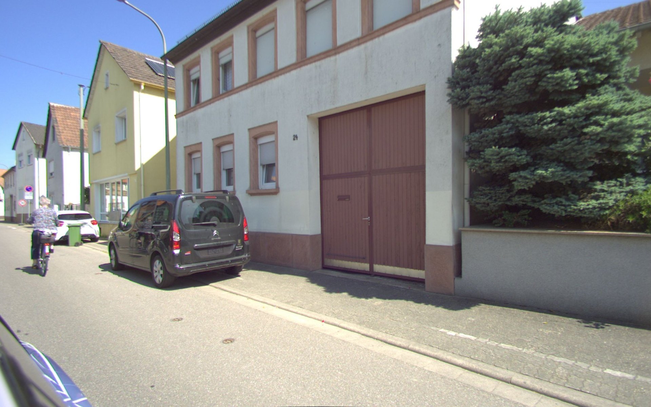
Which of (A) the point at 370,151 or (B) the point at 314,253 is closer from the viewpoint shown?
(A) the point at 370,151

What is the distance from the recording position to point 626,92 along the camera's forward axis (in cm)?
445

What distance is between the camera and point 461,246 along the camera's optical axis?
5.49 meters

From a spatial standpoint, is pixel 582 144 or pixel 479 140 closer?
pixel 582 144

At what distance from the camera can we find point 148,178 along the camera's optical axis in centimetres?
1460

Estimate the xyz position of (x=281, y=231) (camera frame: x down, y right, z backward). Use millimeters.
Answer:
(678, -925, -8145)

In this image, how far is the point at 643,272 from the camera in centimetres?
388

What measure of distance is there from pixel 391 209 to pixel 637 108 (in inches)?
144

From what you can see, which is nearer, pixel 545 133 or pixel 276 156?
pixel 545 133

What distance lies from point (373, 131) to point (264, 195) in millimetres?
3252

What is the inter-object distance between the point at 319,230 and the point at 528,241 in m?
4.19

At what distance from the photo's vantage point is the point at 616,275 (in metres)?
4.01

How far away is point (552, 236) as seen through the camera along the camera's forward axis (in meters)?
4.48

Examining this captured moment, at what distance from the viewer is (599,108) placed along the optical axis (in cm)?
400

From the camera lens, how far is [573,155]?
429 centimetres

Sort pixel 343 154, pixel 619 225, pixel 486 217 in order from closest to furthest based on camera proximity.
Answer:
pixel 619 225 → pixel 486 217 → pixel 343 154

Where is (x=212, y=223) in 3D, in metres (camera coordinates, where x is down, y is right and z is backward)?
(0.40, -2.11, -6.57)

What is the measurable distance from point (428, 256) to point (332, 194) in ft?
8.24

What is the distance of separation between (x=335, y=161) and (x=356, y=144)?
25.9 inches

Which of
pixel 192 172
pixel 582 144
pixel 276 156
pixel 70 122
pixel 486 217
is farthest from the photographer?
pixel 70 122

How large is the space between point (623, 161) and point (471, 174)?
6.54 feet

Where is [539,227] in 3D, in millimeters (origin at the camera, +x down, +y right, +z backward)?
(356, 3237, -4999)

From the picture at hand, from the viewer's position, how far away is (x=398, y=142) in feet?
20.9
